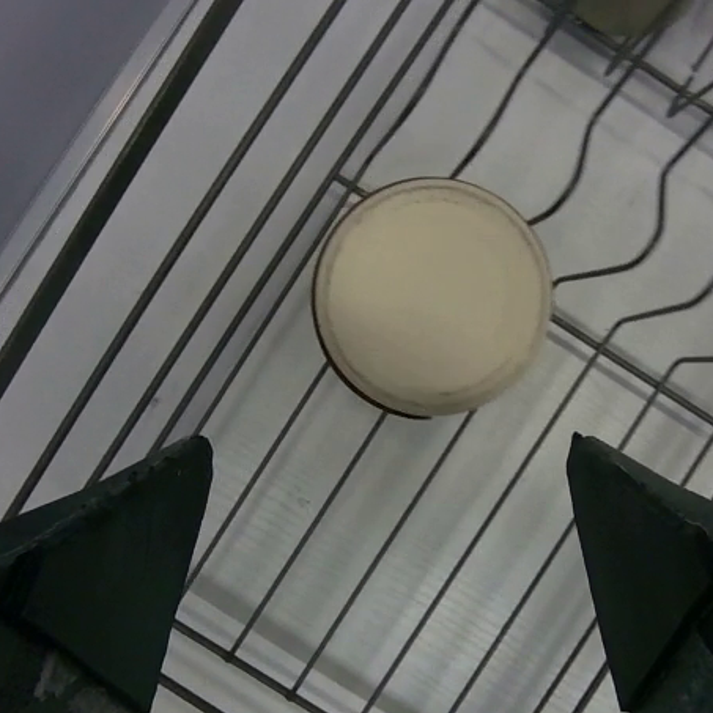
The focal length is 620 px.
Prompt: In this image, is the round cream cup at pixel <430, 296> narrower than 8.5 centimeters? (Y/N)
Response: Y.

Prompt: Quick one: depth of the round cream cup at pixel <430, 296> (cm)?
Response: It's roughly 16.4 centimeters from the lens.

